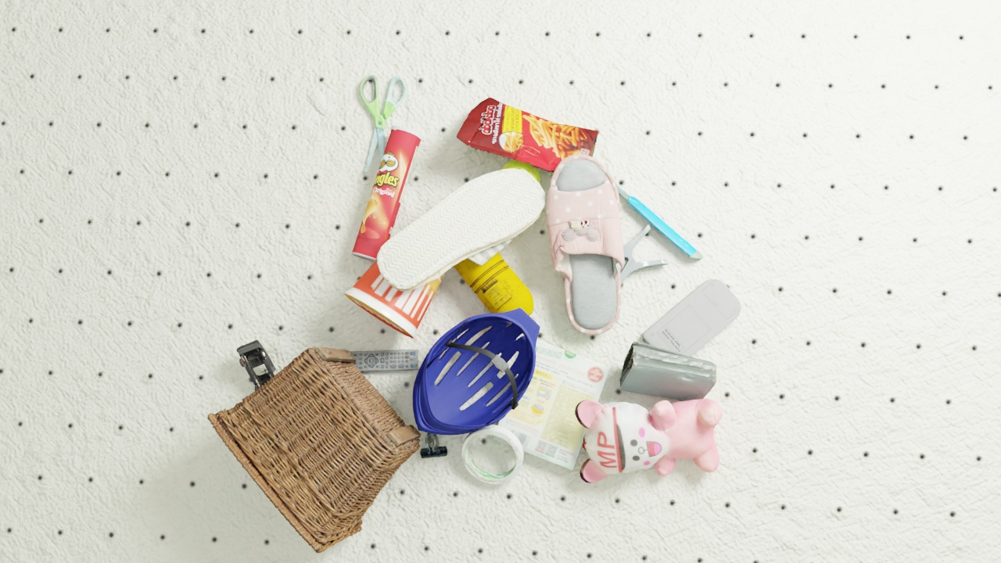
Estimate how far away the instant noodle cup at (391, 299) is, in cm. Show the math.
Edge pixels: (362, 275), (427, 309)
Real size across the view ≈ 11.3 cm
Apparent size = √((427 − 362)² + (309 − 275)²) = 73 px
Focal length ≈ 720 px
Depth = focal length × real size / apparent size = 720 × 11.3 / 73 = 111.5 cm
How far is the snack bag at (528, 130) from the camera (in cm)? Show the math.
Edge pixels: (467, 115), (591, 154)
Real size across the view ≈ 20.5 cm
Apparent size = √((591 − 467)² + (154 − 115)²) = 130 px
Depth = focal length × real size / apparent size = 720 × 20.5 / 130 = 113.5 cm
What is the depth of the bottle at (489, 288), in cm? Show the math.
Edge pixels: (454, 266), (532, 311)
Real size across the view ≈ 14.0 cm
Apparent size = √((532 − 454)² + (311 − 266)²) = 90 px
Depth = focal length × real size / apparent size = 720 × 14.0 / 90 = 112.0 cm
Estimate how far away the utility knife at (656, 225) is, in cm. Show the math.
Edge pixels: (618, 189), (698, 259)
Real size across the view ≈ 16.9 cm
Apparent size = √((698 − 618)² + (259 − 189)²) = 106 px
Depth = focal length × real size / apparent size = 720 × 16.9 / 106 = 114.8 cm
